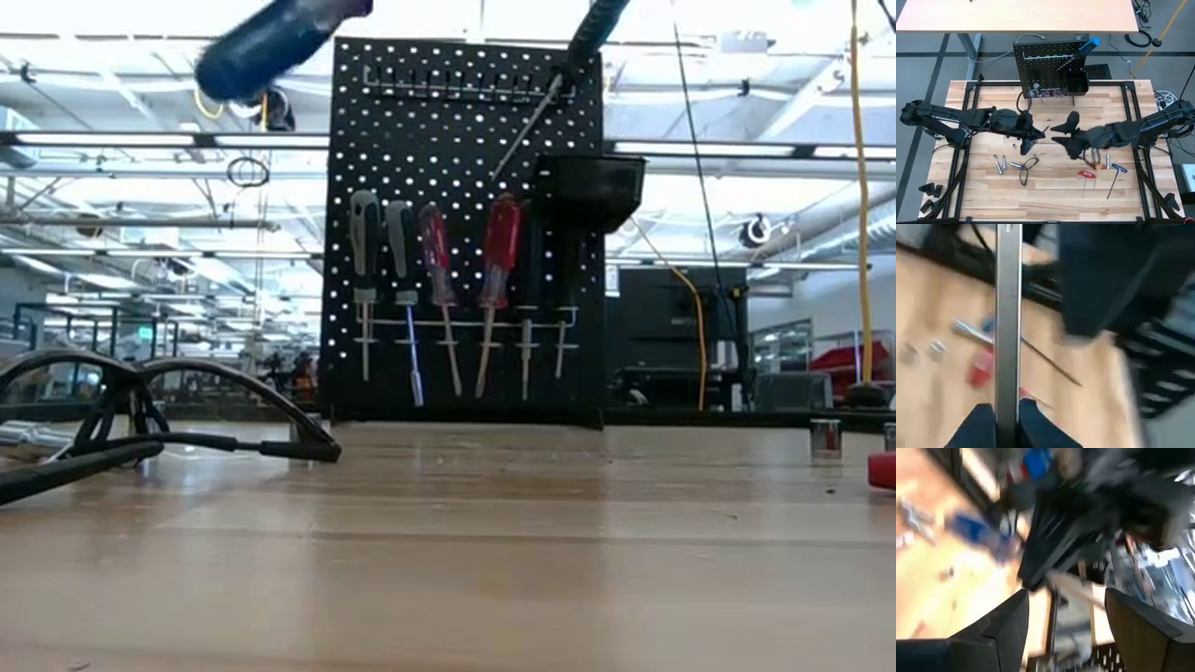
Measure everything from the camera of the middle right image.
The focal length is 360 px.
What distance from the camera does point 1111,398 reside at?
57.1 cm

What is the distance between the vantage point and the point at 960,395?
1.416 ft

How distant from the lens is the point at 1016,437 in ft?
0.287

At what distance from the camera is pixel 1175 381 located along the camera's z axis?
2.544 feet

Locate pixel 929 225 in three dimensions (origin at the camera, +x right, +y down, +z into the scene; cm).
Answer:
(-19.1, -18.4, 57.2)

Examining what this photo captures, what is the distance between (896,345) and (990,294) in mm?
210

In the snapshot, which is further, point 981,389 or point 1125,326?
point 1125,326

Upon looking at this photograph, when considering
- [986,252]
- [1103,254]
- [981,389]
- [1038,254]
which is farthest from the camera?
[1038,254]

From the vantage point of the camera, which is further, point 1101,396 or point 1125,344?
point 1125,344

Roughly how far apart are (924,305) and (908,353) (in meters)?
0.103

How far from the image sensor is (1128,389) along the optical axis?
0.607 meters

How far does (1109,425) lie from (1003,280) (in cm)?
47.5

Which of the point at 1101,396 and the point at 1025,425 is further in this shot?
the point at 1101,396

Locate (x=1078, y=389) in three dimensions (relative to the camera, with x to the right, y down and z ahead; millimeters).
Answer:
(46, 81, 547)

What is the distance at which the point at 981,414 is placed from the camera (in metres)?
0.092

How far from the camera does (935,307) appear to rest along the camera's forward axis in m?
0.509

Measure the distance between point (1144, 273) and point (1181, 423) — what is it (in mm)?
1875

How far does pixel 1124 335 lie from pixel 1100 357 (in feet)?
0.297

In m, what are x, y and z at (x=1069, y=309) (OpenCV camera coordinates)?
(0.008, -0.010, 0.138)

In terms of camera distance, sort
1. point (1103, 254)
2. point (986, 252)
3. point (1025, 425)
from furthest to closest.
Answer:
point (986, 252)
point (1103, 254)
point (1025, 425)

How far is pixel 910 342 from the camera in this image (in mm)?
444

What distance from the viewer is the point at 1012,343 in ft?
0.290

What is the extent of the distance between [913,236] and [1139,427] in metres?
0.465
